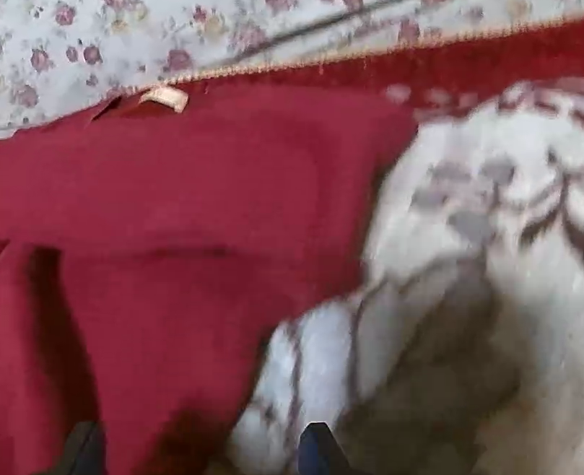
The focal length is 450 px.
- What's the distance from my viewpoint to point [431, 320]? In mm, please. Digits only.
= 177
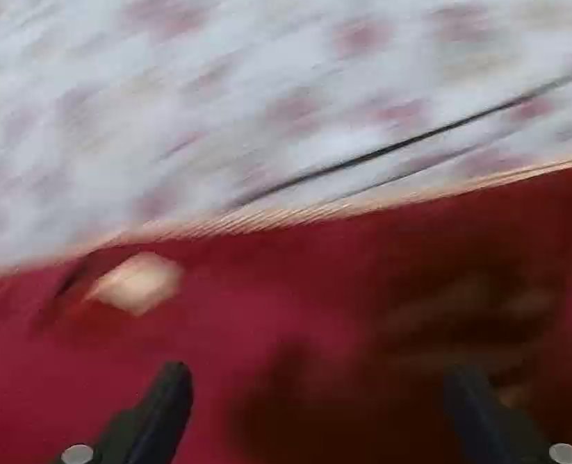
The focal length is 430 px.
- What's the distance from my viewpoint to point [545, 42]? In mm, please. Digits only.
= 221
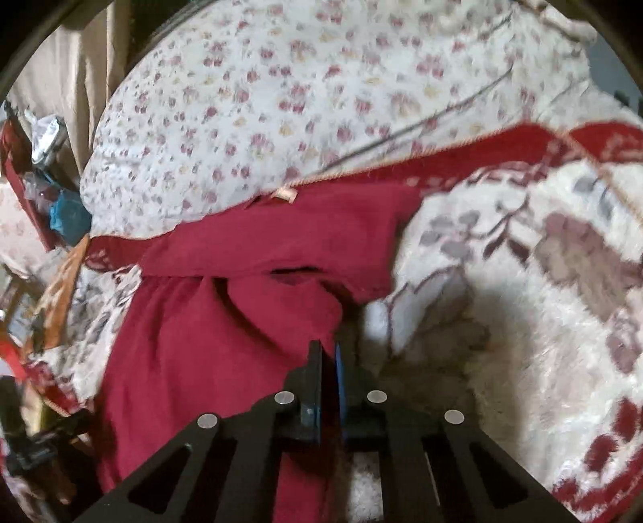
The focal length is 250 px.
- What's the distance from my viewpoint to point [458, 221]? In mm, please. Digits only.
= 214
